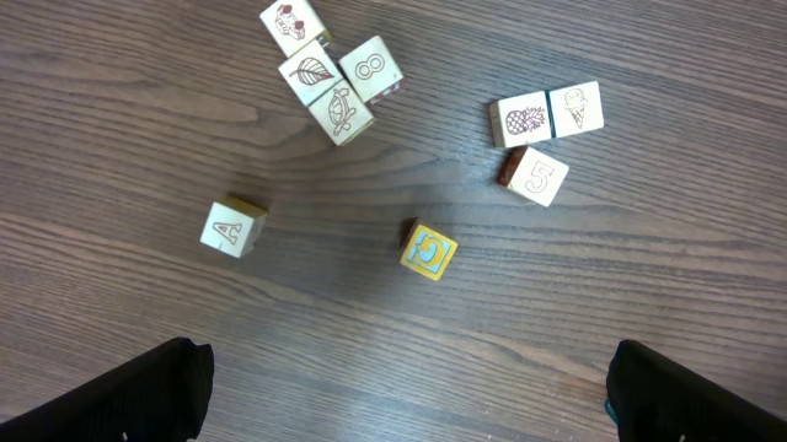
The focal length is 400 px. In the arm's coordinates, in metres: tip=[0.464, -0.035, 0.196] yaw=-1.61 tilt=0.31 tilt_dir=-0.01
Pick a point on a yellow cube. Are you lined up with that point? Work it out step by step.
Yellow cube: at (431, 247)
Where the gripper would land: (396, 227)
Gap right in the picture ≈ 0.023 m
Gap up in the picture ≈ -0.008 m
Picture right, in the arm's axes = (cos(yaw), sin(yaw)) = (cos(-1.61), sin(-1.61)) = (-0.039, -0.999)
Picture up, in the arm's axes = (-sin(yaw), cos(yaw)) = (0.999, -0.039)
Move = gap right · picture right + gap up · picture up = 0.023 · (-0.039, -0.999) + (-0.008) · (0.999, -0.039) = (-0.009, -0.023) m
Goal = tip + move = (0.464, -0.035) + (-0.009, -0.023) = (0.455, -0.058) m
Distance to move = √((-0.009)² + (-0.023)²) = 0.025 m
Lined up (within 0.02 m)? 0.025 ≥ 0.02, so no
